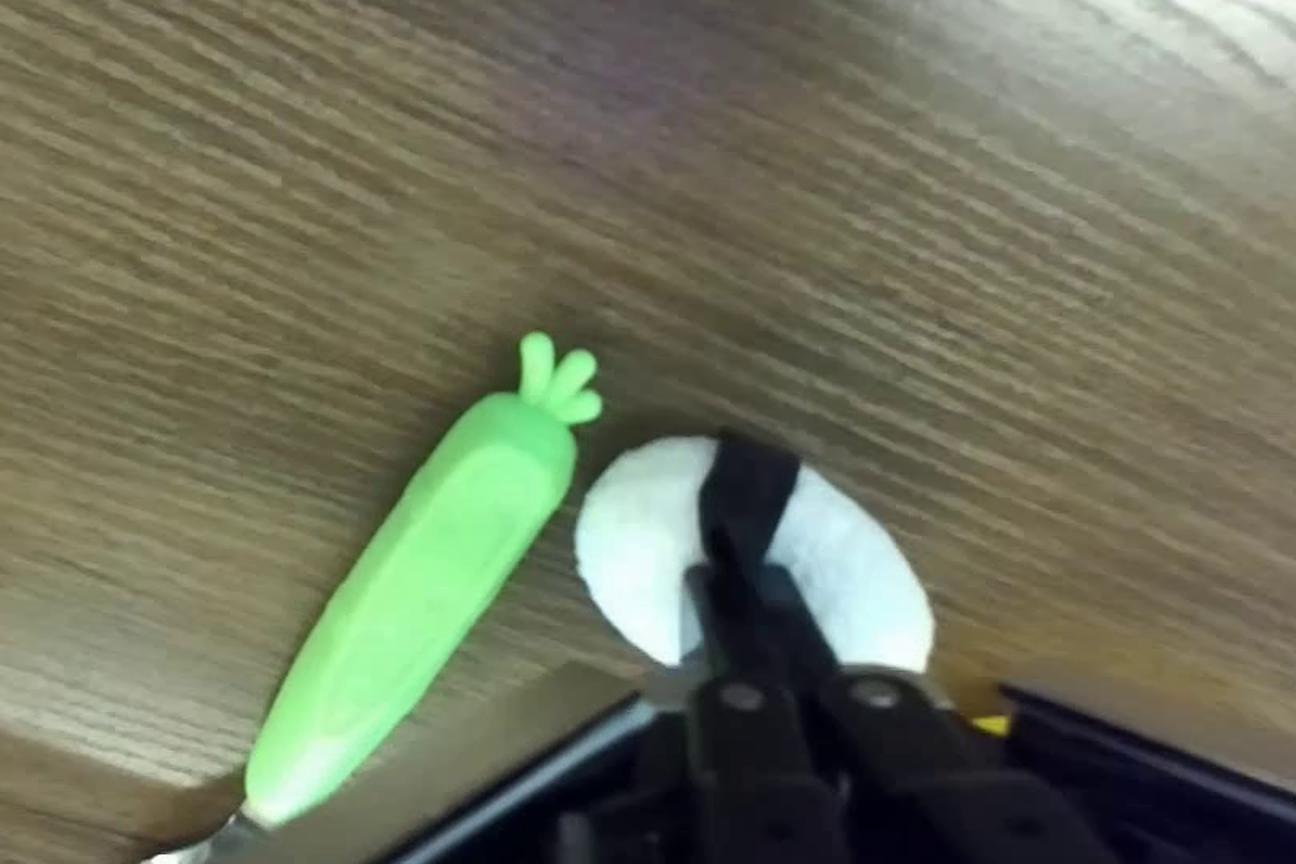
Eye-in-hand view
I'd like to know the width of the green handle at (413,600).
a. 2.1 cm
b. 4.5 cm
a. 2.1 cm
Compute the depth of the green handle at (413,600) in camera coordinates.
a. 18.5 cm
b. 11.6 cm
a. 18.5 cm
